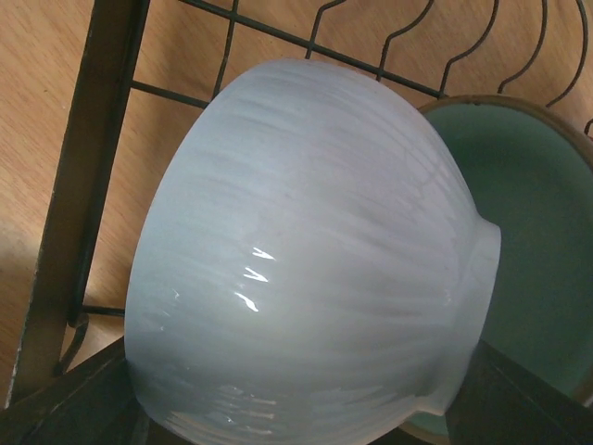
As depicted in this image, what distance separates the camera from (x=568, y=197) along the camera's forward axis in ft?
0.33

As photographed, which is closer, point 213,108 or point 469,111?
point 213,108

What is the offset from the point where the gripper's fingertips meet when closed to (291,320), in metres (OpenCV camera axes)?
(-0.001, -0.015, -0.026)

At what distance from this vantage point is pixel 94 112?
112 mm

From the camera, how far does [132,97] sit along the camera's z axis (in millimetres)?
159

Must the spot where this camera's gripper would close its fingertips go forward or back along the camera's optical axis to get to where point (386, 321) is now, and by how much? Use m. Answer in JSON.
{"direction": "back", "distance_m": 0.023}

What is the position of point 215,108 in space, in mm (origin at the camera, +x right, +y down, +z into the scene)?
(-17, -25, 80)

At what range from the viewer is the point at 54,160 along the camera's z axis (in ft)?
0.50

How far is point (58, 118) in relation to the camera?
0.15 meters

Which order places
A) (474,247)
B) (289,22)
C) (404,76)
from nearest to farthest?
(474,247) → (289,22) → (404,76)

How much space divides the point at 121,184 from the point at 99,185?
1.20 inches

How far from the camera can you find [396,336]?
74 mm

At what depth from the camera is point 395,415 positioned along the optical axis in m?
0.08

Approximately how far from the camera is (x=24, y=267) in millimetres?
154

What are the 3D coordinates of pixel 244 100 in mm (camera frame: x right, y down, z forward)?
(-11, -26, 80)

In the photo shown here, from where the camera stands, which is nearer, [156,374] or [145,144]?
[156,374]

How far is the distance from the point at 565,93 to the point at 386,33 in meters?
0.13

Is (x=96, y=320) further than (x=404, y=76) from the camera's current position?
No

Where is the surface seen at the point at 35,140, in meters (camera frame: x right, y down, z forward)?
(-0.107, -0.033, 0.150)

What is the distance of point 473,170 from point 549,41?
6.27 inches

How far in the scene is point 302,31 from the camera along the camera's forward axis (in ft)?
0.58

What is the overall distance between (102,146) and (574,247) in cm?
15.1

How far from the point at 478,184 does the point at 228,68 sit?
120mm

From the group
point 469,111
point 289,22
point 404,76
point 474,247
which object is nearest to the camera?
point 474,247

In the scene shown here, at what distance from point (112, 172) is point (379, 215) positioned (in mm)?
132

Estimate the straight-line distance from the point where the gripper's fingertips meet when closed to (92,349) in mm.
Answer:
120

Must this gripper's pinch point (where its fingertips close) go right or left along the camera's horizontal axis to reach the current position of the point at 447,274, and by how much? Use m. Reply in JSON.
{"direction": "right", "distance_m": 0.032}
